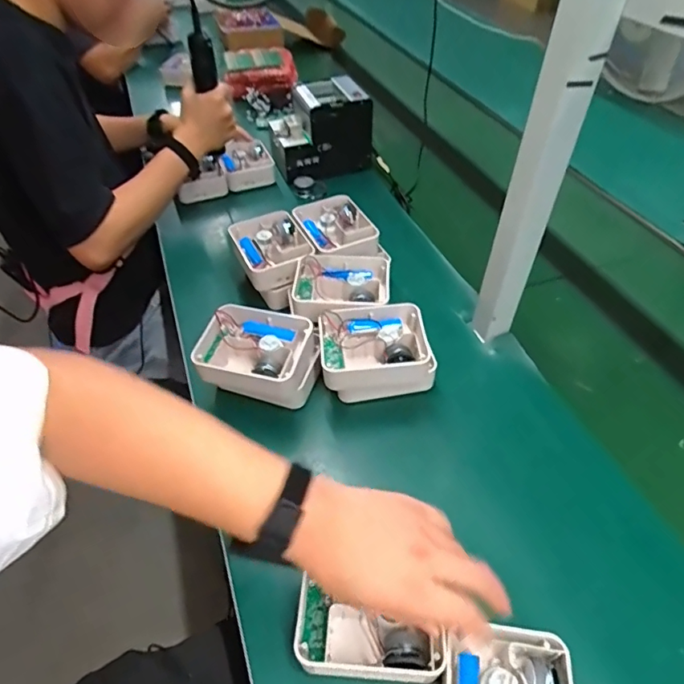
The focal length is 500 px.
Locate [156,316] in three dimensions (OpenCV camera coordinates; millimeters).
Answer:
(-368, -50, 1000)

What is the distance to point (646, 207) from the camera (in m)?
1.24

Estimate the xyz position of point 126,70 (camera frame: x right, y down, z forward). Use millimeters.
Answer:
(-668, -842, 1564)

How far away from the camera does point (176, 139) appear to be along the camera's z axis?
842 mm

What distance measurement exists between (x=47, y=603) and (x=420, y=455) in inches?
33.55

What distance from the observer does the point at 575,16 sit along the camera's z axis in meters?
0.43

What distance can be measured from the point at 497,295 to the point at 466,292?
12.8cm

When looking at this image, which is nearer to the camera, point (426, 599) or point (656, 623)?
point (426, 599)

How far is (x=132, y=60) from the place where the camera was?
152.8cm

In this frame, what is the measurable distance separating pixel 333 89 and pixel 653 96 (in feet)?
2.87

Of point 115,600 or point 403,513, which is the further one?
point 115,600

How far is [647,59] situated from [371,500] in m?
1.40

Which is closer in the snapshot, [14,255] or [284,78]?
[14,255]

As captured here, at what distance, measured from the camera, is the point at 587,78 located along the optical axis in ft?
1.54

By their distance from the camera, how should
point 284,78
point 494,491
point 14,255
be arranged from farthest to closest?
1. point 284,78
2. point 14,255
3. point 494,491

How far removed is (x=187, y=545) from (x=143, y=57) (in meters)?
1.37

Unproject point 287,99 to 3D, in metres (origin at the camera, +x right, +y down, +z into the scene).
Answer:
(-0.139, -0.613, 1.274)

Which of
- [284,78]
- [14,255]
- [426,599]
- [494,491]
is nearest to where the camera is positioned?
[426,599]

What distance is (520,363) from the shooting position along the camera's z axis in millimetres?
693

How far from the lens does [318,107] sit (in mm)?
956

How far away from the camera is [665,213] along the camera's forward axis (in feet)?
4.01

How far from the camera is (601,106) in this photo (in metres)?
1.34

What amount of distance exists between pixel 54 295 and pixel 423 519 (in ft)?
2.86
